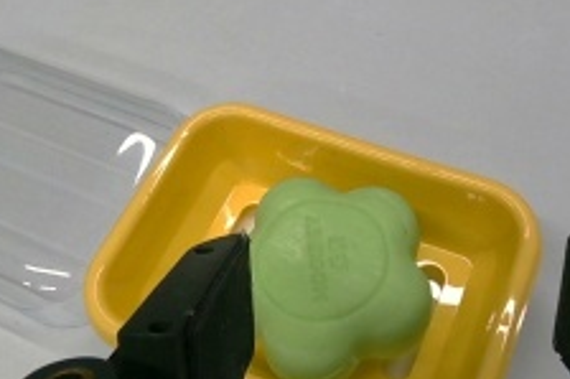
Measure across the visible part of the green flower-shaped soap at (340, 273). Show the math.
Actual size: about 5.6 cm
Opposite edges: (336, 189), (347, 377)
Size in pixels = sqrt((347 - 336)^2 + (377 - 189)^2) = 188 px
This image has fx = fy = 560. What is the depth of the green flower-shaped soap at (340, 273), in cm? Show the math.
Distance = focal length * actual size / size in pixels = 560 * 5.6 / 188 = 16.7 cm
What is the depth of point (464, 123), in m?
0.23
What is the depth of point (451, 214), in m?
0.19
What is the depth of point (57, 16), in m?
0.27
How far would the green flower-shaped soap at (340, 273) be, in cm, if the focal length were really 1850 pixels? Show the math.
Distance = focal length * actual size / size in pixels = 1850 * 5.6 / 188 = 55.1 cm
